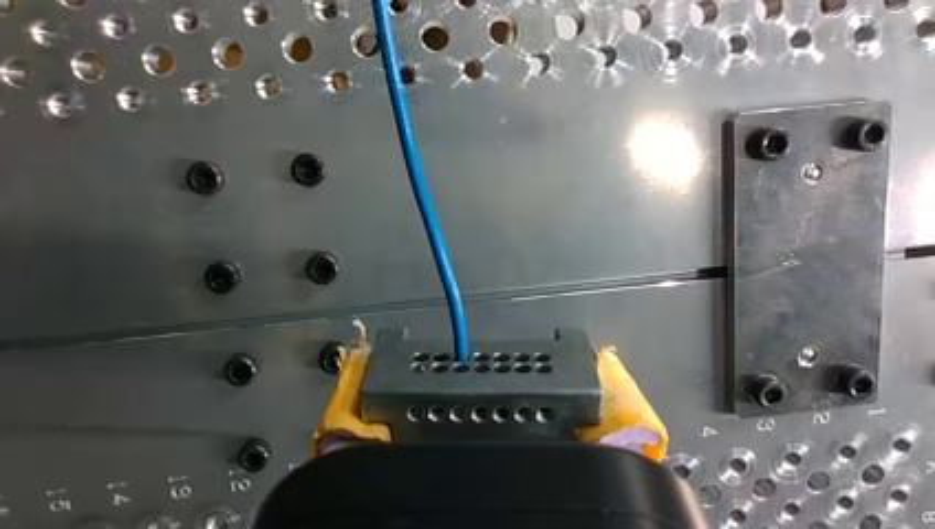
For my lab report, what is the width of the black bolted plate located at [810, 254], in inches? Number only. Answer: 2.0
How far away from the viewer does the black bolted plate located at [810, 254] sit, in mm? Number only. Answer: 213
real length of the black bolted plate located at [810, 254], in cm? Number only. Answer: 9.9
